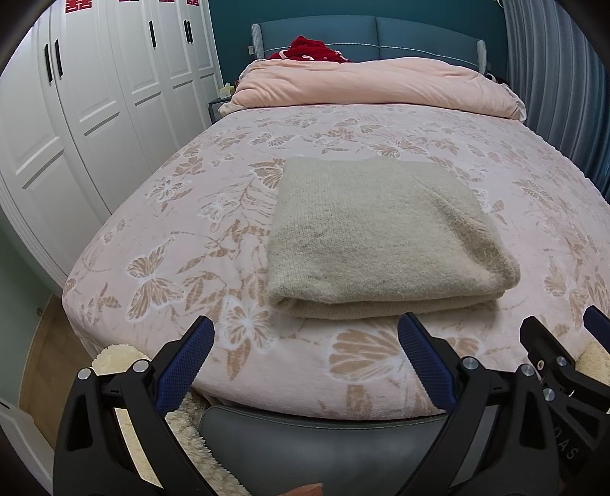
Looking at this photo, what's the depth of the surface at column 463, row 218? 0.200 meters
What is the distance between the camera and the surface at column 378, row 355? 0.188 meters
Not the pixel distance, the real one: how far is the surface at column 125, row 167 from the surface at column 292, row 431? 1.357 meters
